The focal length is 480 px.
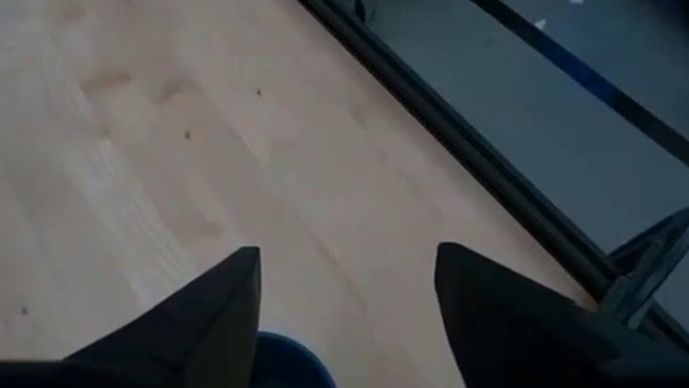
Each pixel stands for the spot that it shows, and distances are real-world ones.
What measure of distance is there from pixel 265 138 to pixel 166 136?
0.081 m

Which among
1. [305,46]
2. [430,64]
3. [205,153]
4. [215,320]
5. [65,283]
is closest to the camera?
[215,320]

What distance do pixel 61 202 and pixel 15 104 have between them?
0.366ft

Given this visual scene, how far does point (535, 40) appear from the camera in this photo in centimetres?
160.2

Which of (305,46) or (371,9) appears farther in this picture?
(371,9)

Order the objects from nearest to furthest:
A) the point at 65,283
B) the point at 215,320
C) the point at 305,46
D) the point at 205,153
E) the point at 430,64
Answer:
1. the point at 215,320
2. the point at 65,283
3. the point at 205,153
4. the point at 305,46
5. the point at 430,64

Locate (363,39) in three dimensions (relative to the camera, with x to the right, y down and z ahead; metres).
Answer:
(0.016, -0.134, 0.417)

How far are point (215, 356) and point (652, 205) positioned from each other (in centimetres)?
154.8

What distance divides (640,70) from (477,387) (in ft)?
5.822

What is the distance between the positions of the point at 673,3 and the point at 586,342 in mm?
2062

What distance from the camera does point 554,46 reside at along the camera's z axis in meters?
1.594

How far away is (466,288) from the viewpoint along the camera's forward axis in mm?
91

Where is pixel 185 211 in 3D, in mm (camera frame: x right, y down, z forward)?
(-119, 13, 353)

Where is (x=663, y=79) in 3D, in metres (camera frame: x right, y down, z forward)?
(0.971, -0.354, 1.556)

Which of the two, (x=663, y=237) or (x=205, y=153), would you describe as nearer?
(x=663, y=237)

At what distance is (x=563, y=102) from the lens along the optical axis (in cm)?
149.8

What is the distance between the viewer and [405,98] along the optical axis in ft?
1.323

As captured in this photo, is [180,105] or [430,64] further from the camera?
[430,64]

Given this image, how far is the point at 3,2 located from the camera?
1.428 ft

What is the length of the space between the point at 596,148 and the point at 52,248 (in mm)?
1446

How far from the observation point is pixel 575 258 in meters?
0.349

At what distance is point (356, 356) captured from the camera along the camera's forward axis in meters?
0.317

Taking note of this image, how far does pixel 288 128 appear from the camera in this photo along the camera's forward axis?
0.390 m
